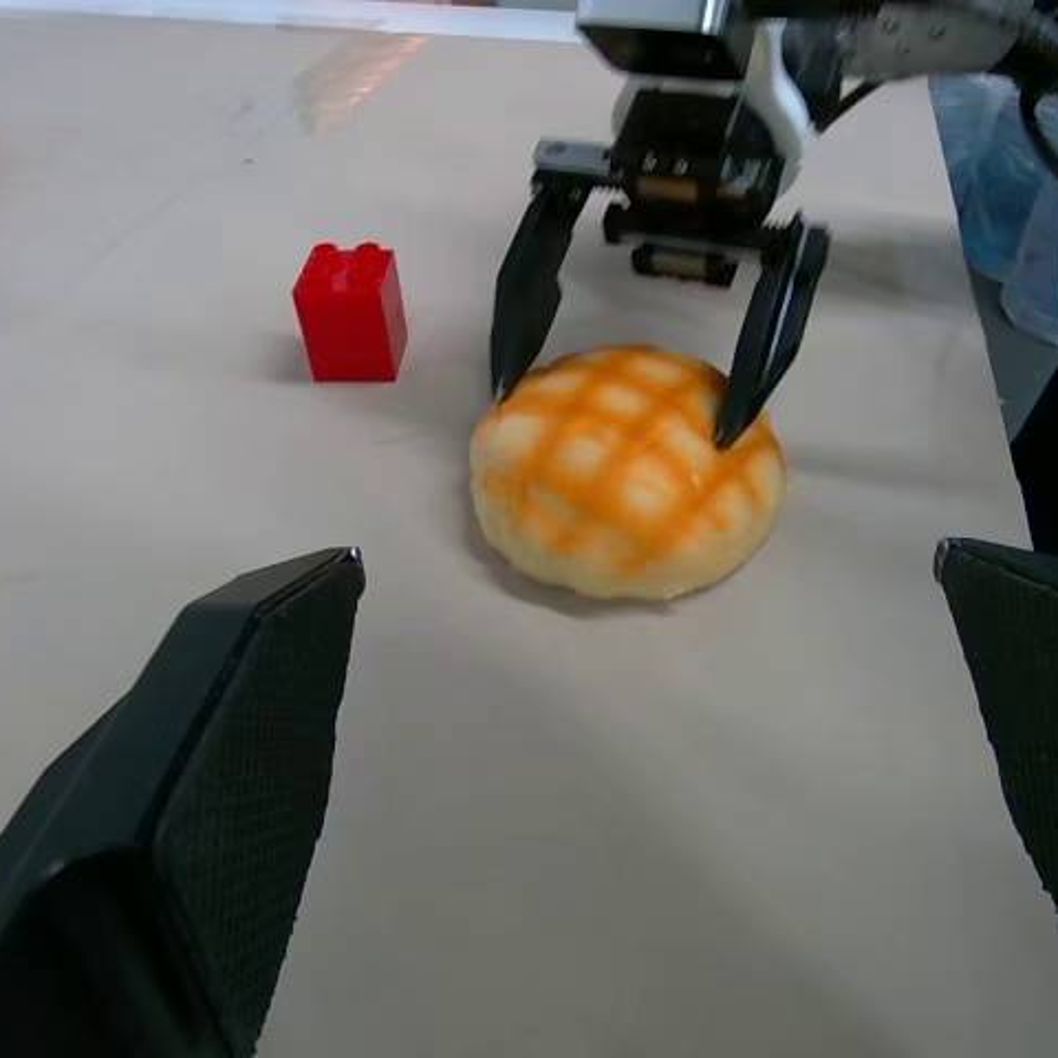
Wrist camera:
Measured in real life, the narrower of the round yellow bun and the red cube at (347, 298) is the red cube.
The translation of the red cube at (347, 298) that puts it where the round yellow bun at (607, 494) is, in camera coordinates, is 84 mm to the right, 68 mm down and 62 mm back.
